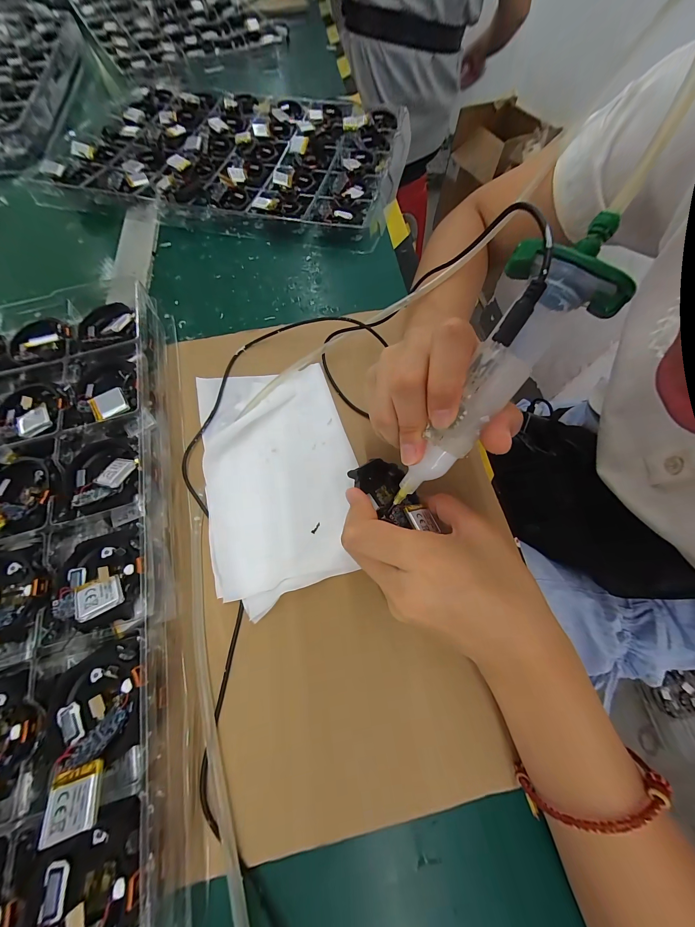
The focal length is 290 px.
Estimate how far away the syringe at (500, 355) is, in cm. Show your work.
Opposite edges: (393, 501), (632, 278)
True span ≈ 15.5 cm
Span in pixels = √((632 − 393)² + (501 − 278)²) = 327 px
Distance = focal length × true span / span in pixels = 290 × 15.5 / 327 = 13.7 cm
